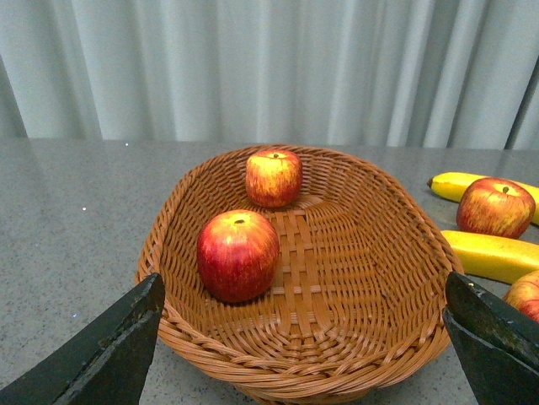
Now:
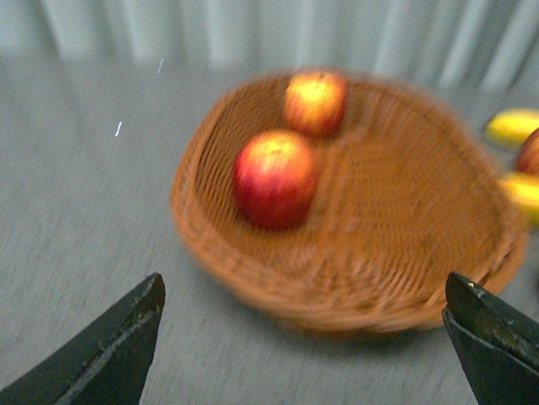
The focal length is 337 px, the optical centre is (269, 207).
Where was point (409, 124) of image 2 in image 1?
[361, 187]
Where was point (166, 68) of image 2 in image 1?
[132, 145]
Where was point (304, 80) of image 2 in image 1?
[261, 154]
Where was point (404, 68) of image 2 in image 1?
[354, 134]
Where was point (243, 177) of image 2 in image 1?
[207, 253]
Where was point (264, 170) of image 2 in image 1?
[226, 244]
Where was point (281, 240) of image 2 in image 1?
[248, 311]
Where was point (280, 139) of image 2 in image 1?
[241, 213]
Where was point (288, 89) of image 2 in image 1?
[247, 163]
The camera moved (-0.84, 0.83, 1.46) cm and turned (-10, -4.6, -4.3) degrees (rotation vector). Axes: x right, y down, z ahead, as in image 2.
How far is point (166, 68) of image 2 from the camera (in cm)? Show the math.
Match in image 1: (132, 145)
Lens distortion: small
With the camera's turn undone = (132, 145) rotated by (10, 4.6, 4.3) degrees = (164, 75)
Shift in y = 75 - 68 = 7 px, too small to triangulate
Estimated depth ~ 61.7 cm
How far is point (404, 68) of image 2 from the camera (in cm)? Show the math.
Match in image 1: (354, 134)
Lens distortion: small
With the camera's turn undone = (354, 134) rotated by (10, 4.6, 4.3) degrees = (397, 75)
Shift in x = 397 - 404 = -7 px, too small to triangulate
Estimated depth ~ 61.6 cm
